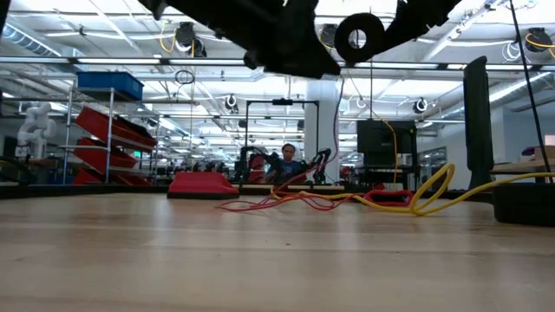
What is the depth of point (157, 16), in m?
0.297
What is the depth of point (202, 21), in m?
0.305
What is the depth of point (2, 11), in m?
0.385
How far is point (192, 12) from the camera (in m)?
0.297
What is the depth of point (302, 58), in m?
0.309
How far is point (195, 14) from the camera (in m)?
0.298
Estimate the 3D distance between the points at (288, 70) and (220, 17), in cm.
11.5
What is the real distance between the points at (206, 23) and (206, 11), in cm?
2.8
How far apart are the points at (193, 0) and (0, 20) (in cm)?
31.1
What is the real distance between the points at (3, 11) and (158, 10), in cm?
27.8
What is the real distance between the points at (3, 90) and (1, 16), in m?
0.101
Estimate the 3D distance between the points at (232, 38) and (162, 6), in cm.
7.7
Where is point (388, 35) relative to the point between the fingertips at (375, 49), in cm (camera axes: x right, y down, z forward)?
0.8, -1.1, -2.6
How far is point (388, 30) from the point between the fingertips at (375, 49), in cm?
3.4
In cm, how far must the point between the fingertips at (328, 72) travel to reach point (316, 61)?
5.1
